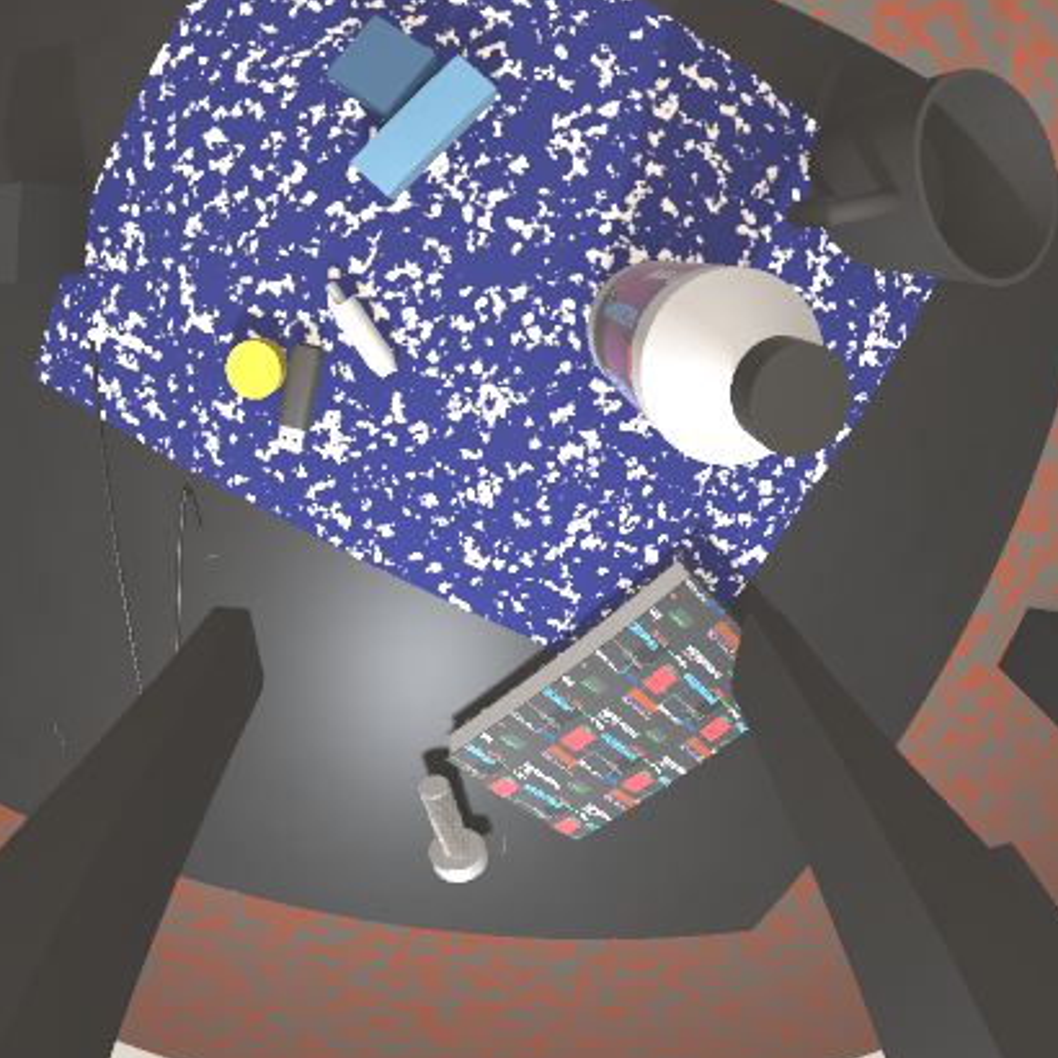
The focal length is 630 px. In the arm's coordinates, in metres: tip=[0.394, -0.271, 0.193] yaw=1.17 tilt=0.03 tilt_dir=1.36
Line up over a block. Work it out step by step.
Block: at (424, 127)
Going straight down, the gripper lands at: (485, 379)
Error right in the picture ≈ -0.026 m
Error up in the picture ≈ 0.110 m
Picture right, in the arm's axes = (cos(yaw), sin(yaw)) = (cos(1.17), sin(1.17)) = (0.390, 0.921)
Picture up, in the arm's axes = (-sin(yaw), cos(yaw)) = (-0.921, 0.390)
Move = error right · picture right + error up · picture up = -0.026 · (0.390, 0.921) + 0.110 · (-0.921, 0.390) = (-0.111, 0.019) m
New position = tip + move = (0.394, -0.271) + (-0.111, 0.019) = (0.283, -0.252) m
Length of the move = √((-0.111)² + 0.019²) = 0.113 m
Lined up already (within 0.02 m)? 0.113 ≥ 0.02, so no
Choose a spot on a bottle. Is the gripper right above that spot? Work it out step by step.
Bottle: at (721, 359)
Going straight down, the gripper lands at: (485, 379)
Error right in the picture ≈ 0.063 m
Error up in the picture ≈ 0.031 m
Picture right, in the arm's axes = (cos(yaw), sin(yaw)) = (cos(1.17), sin(1.17)) = (0.390, 0.921)
Picture up, in the arm's axes = (-sin(yaw), cos(yaw)) = (-0.921, 0.390)
Move = error right · picture right + error up · picture up = 0.063 · (0.390, 0.921) + 0.031 · (-0.921, 0.390) = (-0.004, 0.070) m
New position = tip + move = (0.394, -0.271) + (-0.004, 0.070) = (0.390, -0.201) m
Length of the move = √((-0.004)² + 0.070²) = 0.070 m
Lined up (within 0.02 m)? 0.070 ≥ 0.02, so no
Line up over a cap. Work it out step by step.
Cap: at (256, 367)
Going straight down, the gripper lands at: (485, 379)
Error right in the picture ≈ -0.103 m
Error up in the picture ≈ 0.010 m
Picture right, in the arm's axes = (cos(yaw), sin(yaw)) = (cos(1.17), sin(1.17)) = (0.390, 0.921)
Picture up, in the arm's axes = (-sin(yaw), cos(yaw)) = (-0.921, 0.390)
Move = error right · picture right + error up · picture up = -0.103 · (0.390, 0.921) + 0.010 · (-0.921, 0.390) = (-0.049, -0.091) m
New position = tip + move = (0.394, -0.271) + (-0.049, -0.091) = (0.345, -0.362) m
Length of the move = √((-0.049)² + (-0.091)²) = 0.103 m
Lined up already (within 0.02 m)? 0.103 ≥ 0.02, so no
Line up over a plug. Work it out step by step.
Plug: at (362, 331)
Going straight down, the gripper lands at: (485, 379)
Error right in the picture ≈ -0.053 m
Error up in the picture ≈ 0.024 m
Picture right, in the arm's axes = (cos(yaw), sin(yaw)) = (cos(1.17), sin(1.17)) = (0.390, 0.921)
Picture up, in the arm's axes = (-sin(yaw), cos(yaw)) = (-0.921, 0.390)
Move = error right · picture right + error up · picture up = -0.053 · (0.390, 0.921) + 0.024 · (-0.921, 0.390) = (-0.043, -0.039) m
New position = tip + move = (0.394, -0.271) + (-0.043, -0.039) = (0.351, -0.310) m
Length of the move = √((-0.043)² + (-0.039)²) = 0.058 m
Lined up already (within 0.02 m)? 0.058 ≥ 0.02, so no
